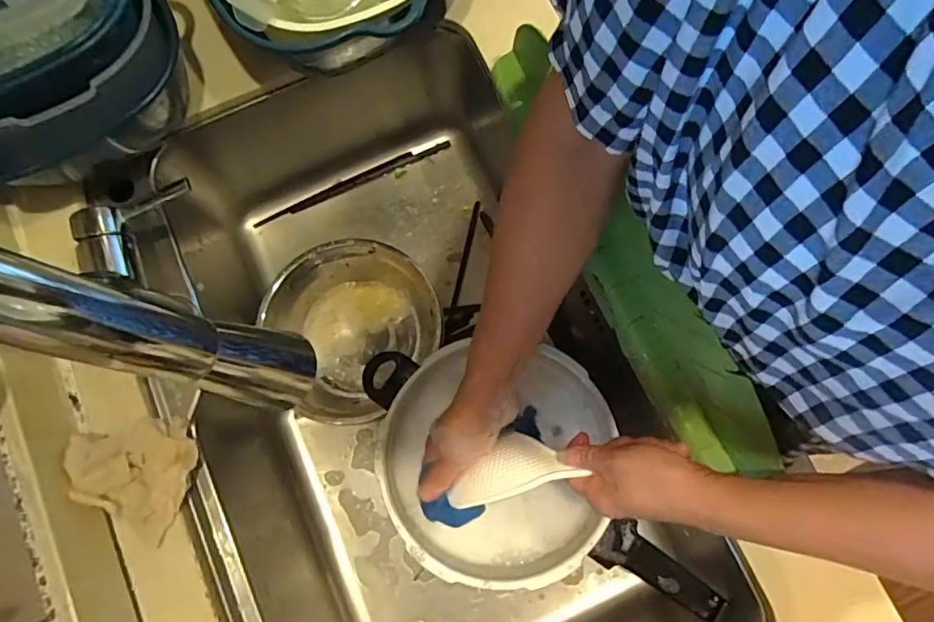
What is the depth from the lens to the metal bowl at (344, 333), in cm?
64.1
